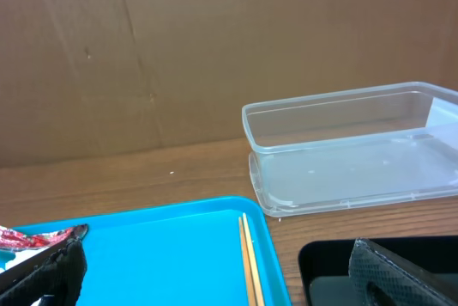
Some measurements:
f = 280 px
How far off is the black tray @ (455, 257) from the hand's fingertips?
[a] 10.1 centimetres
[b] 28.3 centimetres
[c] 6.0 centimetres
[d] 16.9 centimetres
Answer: b
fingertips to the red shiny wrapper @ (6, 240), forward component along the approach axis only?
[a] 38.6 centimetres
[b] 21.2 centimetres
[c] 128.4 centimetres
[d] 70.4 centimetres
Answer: b
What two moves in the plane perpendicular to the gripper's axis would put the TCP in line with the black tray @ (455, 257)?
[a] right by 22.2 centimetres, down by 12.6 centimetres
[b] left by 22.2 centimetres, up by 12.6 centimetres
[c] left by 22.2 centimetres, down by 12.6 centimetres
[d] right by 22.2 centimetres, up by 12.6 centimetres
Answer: a
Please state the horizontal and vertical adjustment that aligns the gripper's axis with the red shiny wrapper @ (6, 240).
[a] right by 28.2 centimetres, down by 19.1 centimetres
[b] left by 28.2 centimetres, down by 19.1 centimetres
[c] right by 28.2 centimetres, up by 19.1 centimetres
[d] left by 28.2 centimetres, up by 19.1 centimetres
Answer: b
